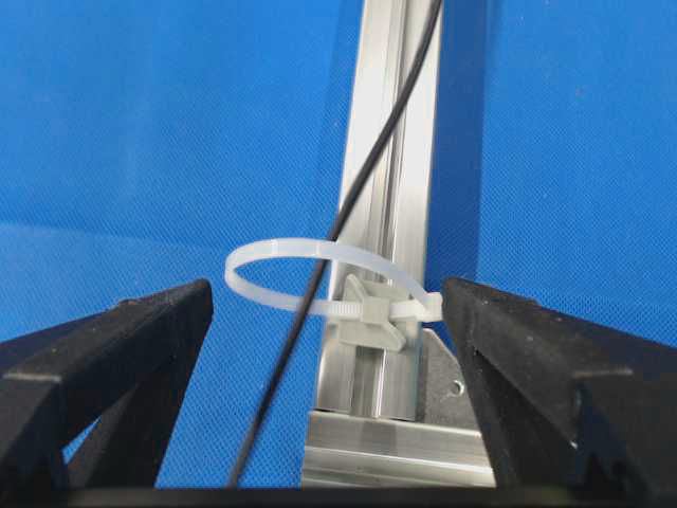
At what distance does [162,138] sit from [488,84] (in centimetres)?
13.3

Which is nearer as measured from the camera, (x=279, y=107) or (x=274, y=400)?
(x=274, y=400)

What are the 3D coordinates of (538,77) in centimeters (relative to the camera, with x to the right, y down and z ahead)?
(8.4, -7.7, 28.4)

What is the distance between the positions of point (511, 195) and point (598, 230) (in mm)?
35

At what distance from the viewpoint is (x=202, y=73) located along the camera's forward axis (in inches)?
11.00

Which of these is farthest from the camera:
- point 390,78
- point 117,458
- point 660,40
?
point 660,40

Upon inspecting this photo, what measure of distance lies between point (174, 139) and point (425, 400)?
0.140m

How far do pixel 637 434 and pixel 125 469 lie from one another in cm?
8.2

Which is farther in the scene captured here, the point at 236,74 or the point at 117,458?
the point at 236,74

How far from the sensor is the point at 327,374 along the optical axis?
0.673ft

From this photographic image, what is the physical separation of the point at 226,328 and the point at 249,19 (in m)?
0.136

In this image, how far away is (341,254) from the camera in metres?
0.168

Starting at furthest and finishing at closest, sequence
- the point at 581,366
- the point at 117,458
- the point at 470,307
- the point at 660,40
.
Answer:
1. the point at 660,40
2. the point at 470,307
3. the point at 117,458
4. the point at 581,366

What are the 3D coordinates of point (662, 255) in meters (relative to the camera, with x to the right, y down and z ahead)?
(0.122, -0.003, 0.255)

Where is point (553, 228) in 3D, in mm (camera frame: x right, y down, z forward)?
(82, -13, 258)

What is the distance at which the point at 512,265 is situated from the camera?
0.825ft

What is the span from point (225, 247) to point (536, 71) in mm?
148

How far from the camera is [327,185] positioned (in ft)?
0.858

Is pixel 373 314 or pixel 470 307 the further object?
pixel 373 314

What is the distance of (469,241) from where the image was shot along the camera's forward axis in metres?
0.254

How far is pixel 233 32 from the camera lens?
11.33 inches

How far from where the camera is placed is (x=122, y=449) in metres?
0.116

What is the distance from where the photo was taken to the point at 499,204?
0.855 feet
